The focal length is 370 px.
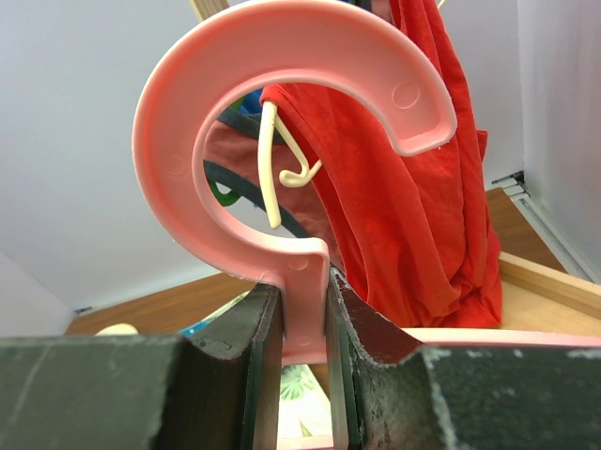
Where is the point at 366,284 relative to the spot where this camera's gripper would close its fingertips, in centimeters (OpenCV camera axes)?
(6.8, 4.4, 27.3)

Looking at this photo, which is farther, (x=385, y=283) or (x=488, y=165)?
(x=488, y=165)

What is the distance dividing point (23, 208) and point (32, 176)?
98 mm

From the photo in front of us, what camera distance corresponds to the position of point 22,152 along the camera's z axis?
74.6 cm

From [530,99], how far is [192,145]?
0.729m

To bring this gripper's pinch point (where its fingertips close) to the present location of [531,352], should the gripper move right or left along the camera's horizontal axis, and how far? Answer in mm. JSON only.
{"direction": "right", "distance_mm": 21}

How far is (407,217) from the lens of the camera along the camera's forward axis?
355 millimetres

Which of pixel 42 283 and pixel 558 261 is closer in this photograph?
pixel 558 261

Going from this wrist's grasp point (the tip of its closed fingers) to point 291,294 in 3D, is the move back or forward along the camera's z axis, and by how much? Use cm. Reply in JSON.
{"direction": "back", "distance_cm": 2.9}

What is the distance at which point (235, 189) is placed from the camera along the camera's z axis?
0.346m

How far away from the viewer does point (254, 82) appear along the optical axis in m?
0.082

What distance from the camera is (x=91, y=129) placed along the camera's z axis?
71.9 cm

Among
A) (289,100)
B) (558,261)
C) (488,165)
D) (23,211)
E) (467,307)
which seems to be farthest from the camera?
(23,211)

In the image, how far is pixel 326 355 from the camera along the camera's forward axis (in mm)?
138

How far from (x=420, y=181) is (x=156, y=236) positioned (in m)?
0.685

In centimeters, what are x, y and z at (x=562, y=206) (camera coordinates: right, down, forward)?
(44.3, -4.2, 63.6)

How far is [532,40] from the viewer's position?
0.577 m

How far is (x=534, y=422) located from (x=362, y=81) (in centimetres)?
7.5

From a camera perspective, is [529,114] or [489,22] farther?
[529,114]

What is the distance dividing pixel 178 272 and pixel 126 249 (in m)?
0.137

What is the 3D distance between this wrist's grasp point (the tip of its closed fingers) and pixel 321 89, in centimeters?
17.9

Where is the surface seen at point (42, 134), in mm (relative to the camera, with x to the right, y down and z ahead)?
(-527, -191, 724)

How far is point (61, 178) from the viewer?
2.567ft

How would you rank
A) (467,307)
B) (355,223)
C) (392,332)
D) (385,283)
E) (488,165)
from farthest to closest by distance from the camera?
(488,165) > (467,307) > (385,283) > (355,223) > (392,332)

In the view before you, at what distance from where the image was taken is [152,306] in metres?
0.892

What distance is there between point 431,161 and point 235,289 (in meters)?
0.554

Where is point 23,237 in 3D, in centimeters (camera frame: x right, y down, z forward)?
(-68.4, 1.7, 87.8)
